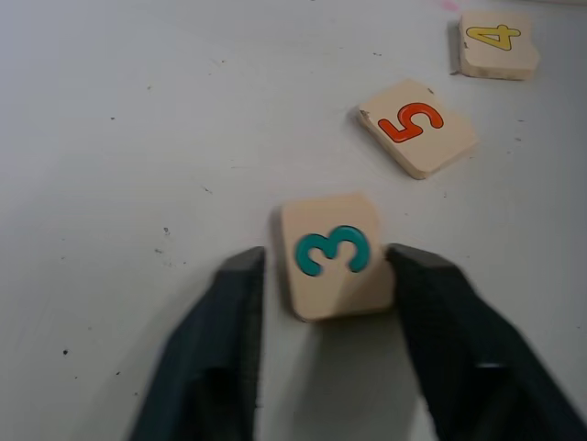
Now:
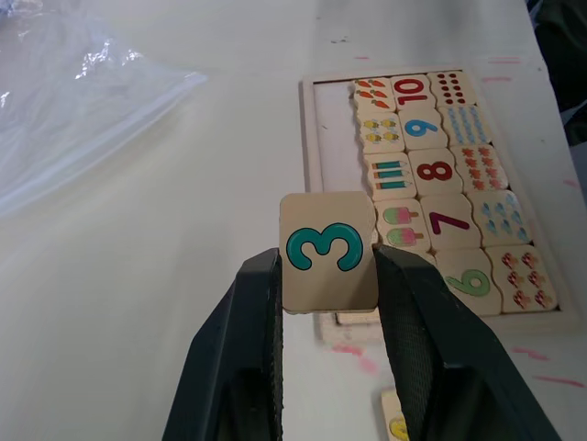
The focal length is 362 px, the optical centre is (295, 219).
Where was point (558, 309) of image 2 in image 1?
out of view
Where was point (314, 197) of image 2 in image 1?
moved
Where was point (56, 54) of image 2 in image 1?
out of view
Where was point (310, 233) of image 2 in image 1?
moved
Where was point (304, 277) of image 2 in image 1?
moved
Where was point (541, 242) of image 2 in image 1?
out of view
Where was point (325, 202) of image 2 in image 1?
moved
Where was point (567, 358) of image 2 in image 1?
out of view
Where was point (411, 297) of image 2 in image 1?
on the gripper
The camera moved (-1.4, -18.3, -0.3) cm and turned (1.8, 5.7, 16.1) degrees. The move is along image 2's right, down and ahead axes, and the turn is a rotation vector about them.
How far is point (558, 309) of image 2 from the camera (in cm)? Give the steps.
Same point in image 1: out of view, so can't triangulate
Depth by eye ≈ 18.4 cm
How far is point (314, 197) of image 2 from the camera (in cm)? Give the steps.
Same point in image 1: it moved, so can't triangulate
Depth by eye ≈ 10.4 cm
